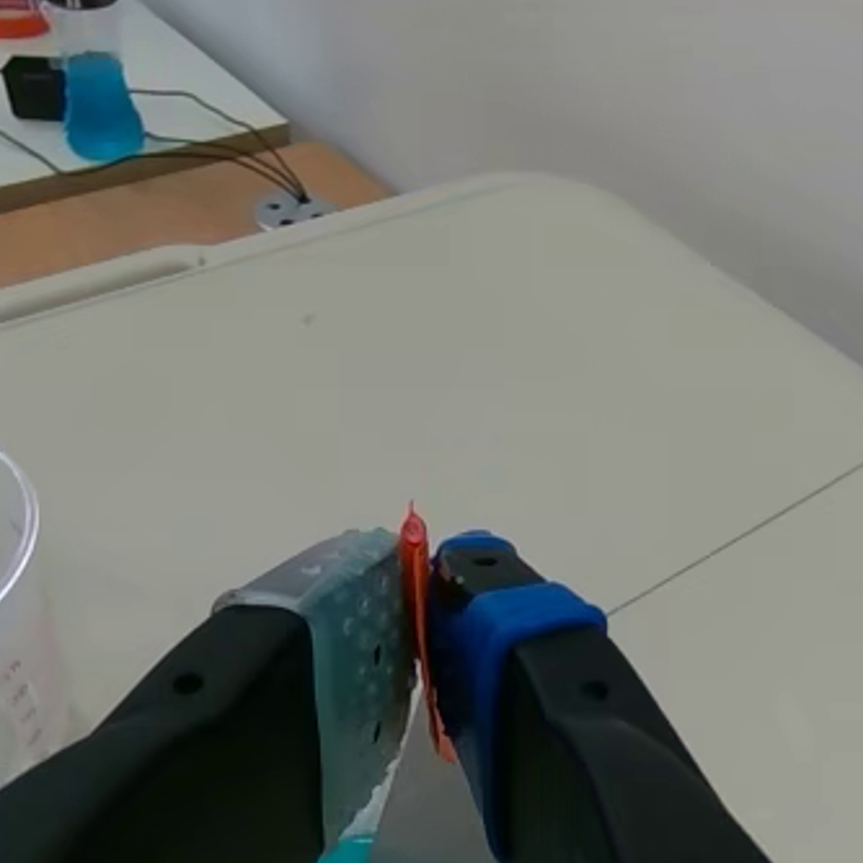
Sorting the image centre and the blue solution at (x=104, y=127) by x descending, which comes first, the object or the centre?
A. the centre
B. the object
A

Where should a highlight box go to cover the blue solution, right or left?
A. left
B. right
A

